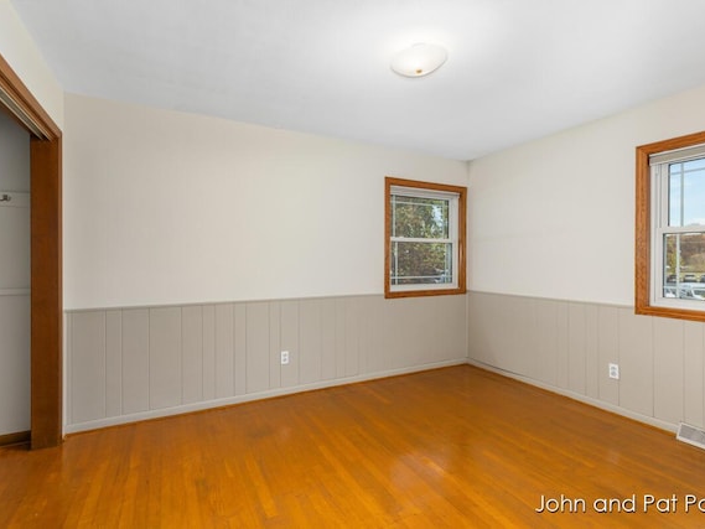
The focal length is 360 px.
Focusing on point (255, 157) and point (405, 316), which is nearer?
point (255, 157)

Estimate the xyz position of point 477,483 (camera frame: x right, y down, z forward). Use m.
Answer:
(0.70, 1.23, 2.05)

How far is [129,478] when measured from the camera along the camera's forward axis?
2.05 metres

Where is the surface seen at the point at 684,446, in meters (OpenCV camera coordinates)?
(2.21, 1.21, 2.46)

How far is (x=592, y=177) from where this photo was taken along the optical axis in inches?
125

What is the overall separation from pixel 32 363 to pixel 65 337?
0.24 meters

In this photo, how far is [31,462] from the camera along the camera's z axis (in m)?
2.19

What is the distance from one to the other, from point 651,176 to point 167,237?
3789 millimetres

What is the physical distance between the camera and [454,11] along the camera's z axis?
173 cm

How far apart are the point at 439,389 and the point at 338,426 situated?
124cm

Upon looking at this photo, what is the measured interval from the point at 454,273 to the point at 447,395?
158 cm

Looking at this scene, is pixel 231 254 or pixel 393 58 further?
pixel 231 254

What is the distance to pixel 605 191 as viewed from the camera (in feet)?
10.1

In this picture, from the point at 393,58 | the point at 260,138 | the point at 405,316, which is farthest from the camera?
the point at 405,316

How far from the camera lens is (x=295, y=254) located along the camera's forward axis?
11.1 ft

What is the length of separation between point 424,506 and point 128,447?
1.94 meters

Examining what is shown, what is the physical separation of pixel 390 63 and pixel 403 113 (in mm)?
785

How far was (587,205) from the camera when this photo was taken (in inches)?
127

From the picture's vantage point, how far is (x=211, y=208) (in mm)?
3002

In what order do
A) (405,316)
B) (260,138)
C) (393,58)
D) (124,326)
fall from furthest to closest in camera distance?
1. (405,316)
2. (260,138)
3. (124,326)
4. (393,58)

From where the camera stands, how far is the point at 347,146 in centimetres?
363

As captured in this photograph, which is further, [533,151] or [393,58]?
[533,151]

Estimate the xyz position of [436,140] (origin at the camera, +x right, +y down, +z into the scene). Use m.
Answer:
(0.83, -1.23, 3.62)
